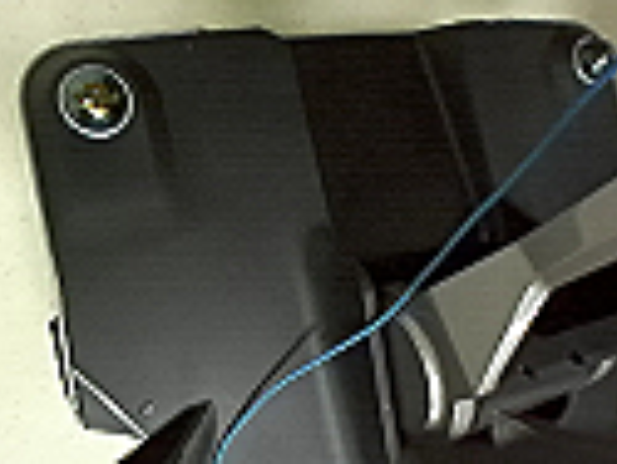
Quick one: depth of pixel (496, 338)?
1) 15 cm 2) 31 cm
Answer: 2)
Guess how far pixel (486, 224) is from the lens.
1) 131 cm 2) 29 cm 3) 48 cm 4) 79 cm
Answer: 3)
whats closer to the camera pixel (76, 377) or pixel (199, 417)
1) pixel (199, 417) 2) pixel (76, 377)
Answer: 1)
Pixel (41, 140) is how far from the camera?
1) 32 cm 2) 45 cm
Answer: 1)
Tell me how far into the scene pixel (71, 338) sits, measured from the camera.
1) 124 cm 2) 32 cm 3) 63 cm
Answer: 2)
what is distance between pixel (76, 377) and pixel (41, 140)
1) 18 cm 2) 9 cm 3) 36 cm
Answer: 1)
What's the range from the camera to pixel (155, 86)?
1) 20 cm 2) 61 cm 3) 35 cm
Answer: 3)
